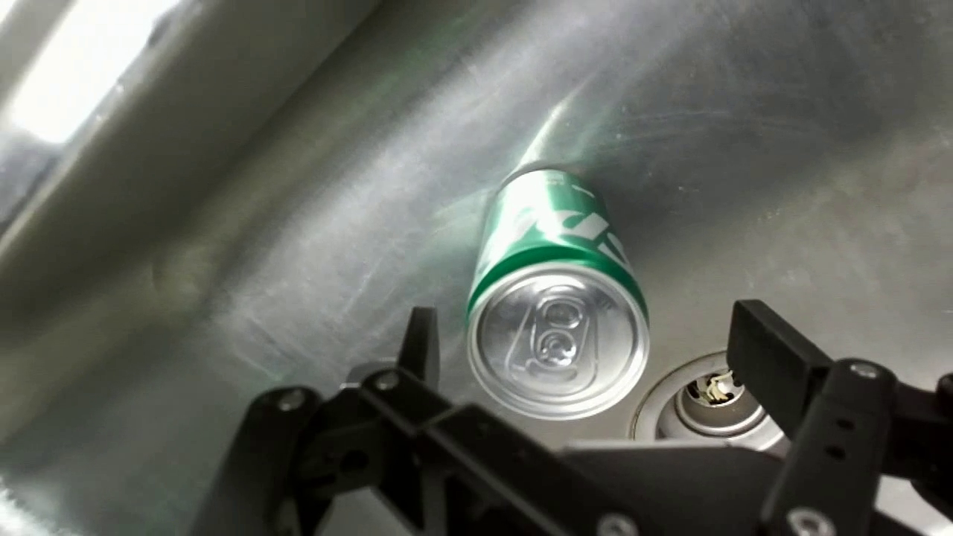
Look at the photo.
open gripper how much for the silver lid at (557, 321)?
5.2 cm
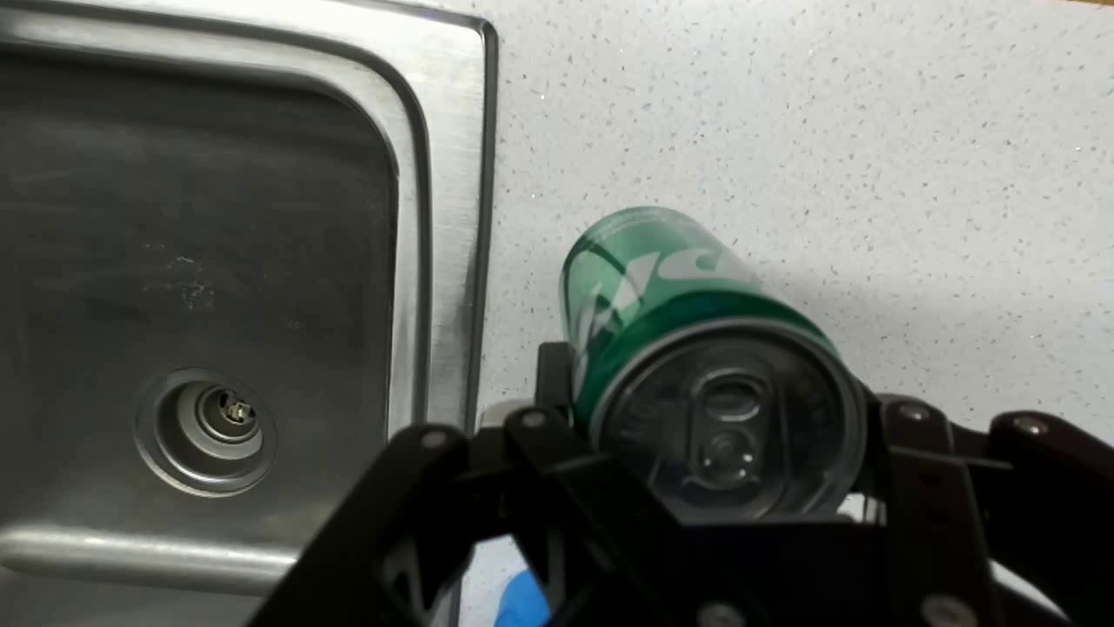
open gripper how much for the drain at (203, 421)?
11.0 cm
